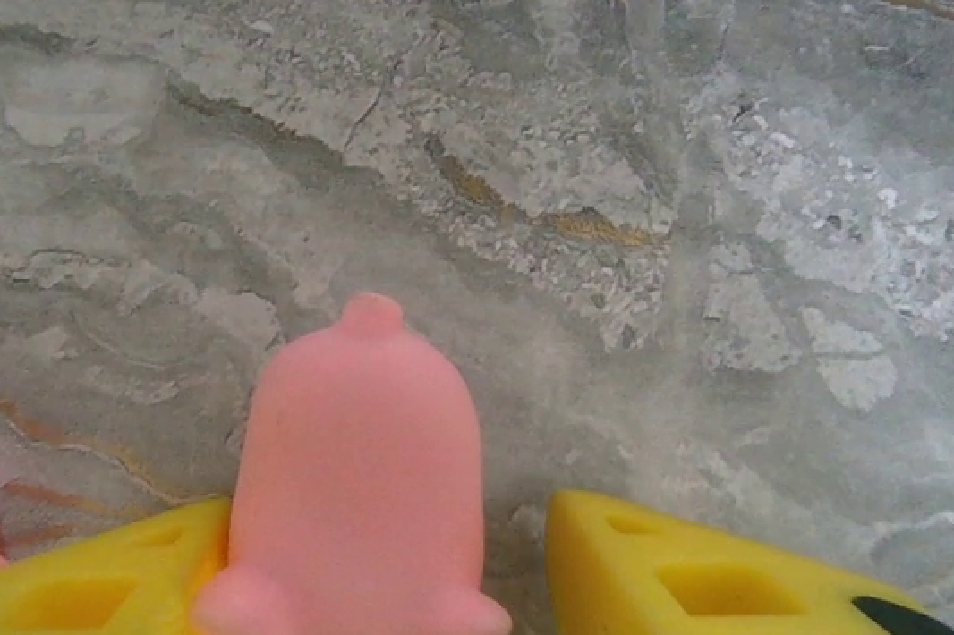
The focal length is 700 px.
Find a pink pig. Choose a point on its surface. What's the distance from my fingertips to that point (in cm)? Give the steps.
Where the fingertips would meet: pixel (396, 530), depth ≈ 9.3 cm
Pink pig: pixel (348, 585), depth ≈ 7.4 cm
Forward = object depth − fingertip depth = 7.4 − 9.3 = -1.9 cm
Right of the fingertips ≈ -0.5 cm
Down from the fingertips ≈ -0.1 cm
Total distance = √(forward² + right² + down²) = √((-1.9)² + (-0.5)² + (-0.1)²) = 2.0 cm
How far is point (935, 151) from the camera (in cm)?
11.2
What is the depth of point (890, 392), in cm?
10.4
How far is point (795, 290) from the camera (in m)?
0.107
